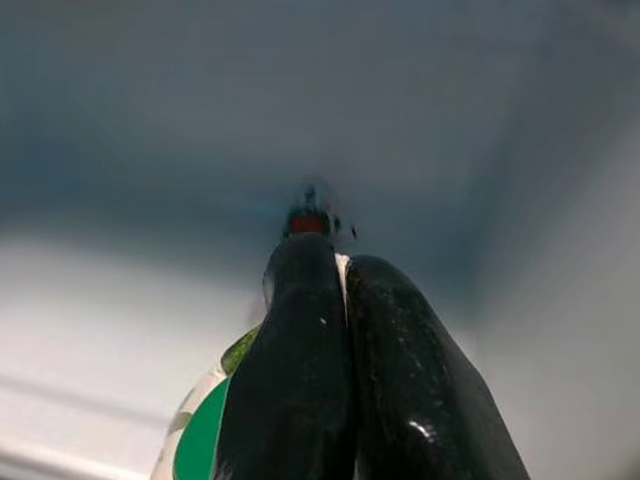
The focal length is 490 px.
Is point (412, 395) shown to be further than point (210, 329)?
No

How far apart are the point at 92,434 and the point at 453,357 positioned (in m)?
0.200

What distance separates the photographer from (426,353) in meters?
0.063

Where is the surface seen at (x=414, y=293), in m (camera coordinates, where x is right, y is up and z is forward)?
(0.014, -0.008, 0.075)

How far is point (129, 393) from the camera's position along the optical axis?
0.227m

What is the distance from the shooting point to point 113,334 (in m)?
0.250

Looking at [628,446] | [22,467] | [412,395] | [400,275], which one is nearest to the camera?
[412,395]

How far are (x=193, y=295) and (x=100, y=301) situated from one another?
0.051m

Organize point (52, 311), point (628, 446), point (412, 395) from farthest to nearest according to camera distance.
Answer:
point (52, 311)
point (628, 446)
point (412, 395)

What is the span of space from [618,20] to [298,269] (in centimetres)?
15.5

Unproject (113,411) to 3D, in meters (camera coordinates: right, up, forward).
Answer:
(-0.094, -0.078, 0.220)

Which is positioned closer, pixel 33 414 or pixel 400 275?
pixel 400 275

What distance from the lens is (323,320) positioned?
6.9cm

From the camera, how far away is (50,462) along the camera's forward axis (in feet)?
0.663

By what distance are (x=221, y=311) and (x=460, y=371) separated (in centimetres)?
21.6

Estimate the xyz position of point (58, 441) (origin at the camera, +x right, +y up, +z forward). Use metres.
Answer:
(-0.113, -0.087, 0.208)

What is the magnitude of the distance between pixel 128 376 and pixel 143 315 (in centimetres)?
3.7

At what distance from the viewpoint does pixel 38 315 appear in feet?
0.834

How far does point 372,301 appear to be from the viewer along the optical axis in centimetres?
7.2

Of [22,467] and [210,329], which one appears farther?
[210,329]

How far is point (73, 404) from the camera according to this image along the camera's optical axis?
22.1 cm

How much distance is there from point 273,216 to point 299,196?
0.93 inches

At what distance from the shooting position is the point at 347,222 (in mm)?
313
